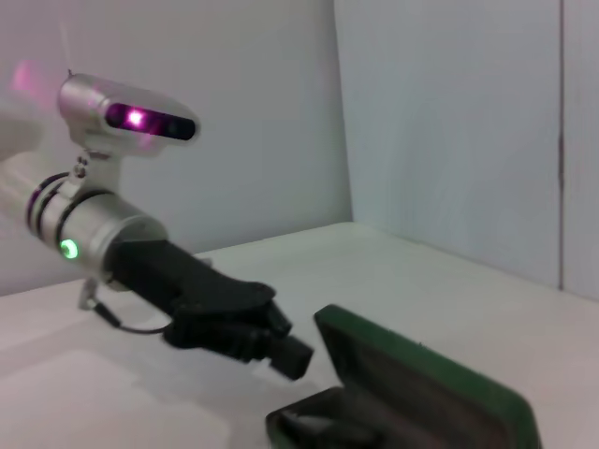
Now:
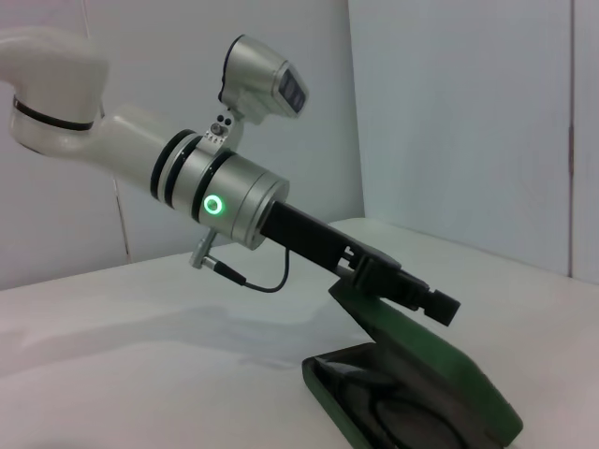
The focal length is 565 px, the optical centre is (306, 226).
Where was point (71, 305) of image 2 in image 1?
[45, 320]
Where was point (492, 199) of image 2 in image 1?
[480, 208]
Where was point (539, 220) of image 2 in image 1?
[528, 231]
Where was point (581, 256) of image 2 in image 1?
[571, 270]
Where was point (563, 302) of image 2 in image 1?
[552, 318]
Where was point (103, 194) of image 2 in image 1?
hidden
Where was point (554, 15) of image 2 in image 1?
[544, 21]
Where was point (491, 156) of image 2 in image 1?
[479, 164]
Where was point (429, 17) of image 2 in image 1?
[415, 19]
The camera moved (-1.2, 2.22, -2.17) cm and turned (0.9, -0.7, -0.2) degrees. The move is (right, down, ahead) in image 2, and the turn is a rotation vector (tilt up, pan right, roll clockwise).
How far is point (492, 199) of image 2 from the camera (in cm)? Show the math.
In image 1: (480, 208)
Lens distortion: small
Corrected for the turn = (480, 208) rotated by (-0.9, 0.7, 0.2) degrees = (488, 217)
Parallax in y = 217 - 199 = 18 px
Pixels from centre = 217 - 226 = -9 px
Depth = (focal length * move down - pixels from centre * move ahead) / parallax = (565 * 2.22 - (-9) * (-2.17)) / 18 = (1254.3 - 19.53) / 18 = 1234.77 / 18 = 68.6 cm
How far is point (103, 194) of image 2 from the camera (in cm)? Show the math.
In image 1: hidden, so can't triangulate
Estimated depth ≈ 78.0 cm
